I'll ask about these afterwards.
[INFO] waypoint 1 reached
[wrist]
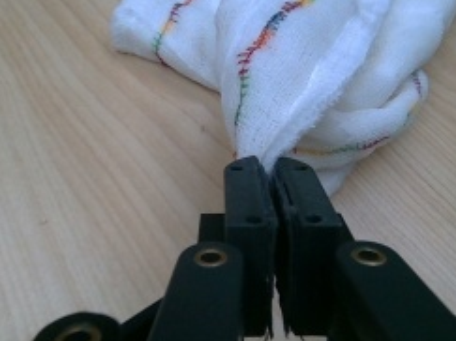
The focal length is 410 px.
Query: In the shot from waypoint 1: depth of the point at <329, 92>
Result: 0.123 m
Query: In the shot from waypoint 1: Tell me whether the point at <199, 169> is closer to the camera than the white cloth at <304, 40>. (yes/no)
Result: No
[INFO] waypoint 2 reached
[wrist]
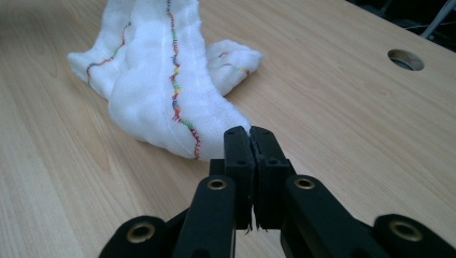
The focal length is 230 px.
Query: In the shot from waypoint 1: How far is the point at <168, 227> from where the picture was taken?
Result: 0.158 m
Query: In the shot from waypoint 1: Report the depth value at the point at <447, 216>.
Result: 0.166 m
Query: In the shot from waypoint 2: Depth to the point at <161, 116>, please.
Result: 0.166 m
